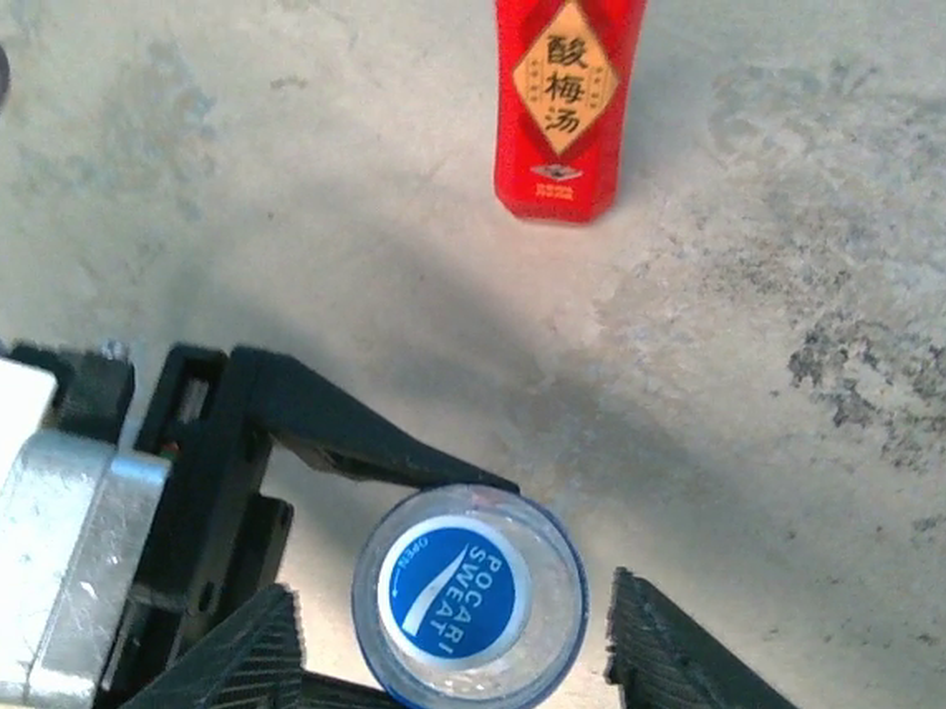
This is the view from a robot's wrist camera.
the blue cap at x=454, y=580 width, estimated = 29 mm.
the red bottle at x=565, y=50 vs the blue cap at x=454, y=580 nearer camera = The blue cap.
